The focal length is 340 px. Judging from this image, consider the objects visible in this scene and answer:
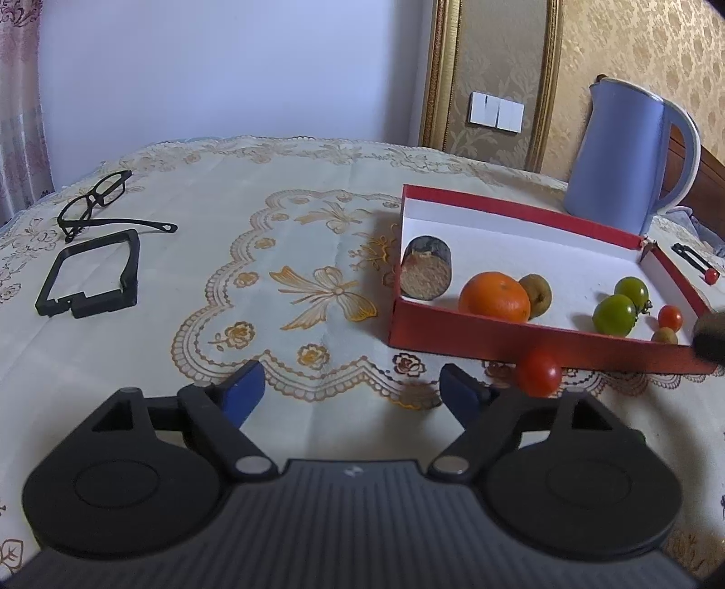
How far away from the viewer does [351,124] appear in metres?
0.87

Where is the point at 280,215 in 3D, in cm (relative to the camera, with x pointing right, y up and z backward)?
(-7.0, 6.8, -31.5)

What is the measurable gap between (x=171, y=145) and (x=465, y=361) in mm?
684

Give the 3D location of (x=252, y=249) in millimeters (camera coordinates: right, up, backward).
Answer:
(-81, 30, -260)

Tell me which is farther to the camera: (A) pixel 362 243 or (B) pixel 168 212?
(B) pixel 168 212

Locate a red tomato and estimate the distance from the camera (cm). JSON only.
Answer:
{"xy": [538, 373], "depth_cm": 15.2}

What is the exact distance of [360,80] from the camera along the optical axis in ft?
2.63

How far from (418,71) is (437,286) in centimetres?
82.3

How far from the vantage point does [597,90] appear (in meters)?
0.34

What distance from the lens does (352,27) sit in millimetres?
710

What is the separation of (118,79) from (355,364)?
1.07 meters

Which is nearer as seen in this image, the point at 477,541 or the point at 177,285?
the point at 477,541

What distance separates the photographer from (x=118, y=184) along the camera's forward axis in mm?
322

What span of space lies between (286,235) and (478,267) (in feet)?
0.54

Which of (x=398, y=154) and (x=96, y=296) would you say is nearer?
(x=96, y=296)

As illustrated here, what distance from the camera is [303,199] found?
0.35 metres

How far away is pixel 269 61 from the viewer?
2.418 feet

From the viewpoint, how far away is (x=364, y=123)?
87.2cm
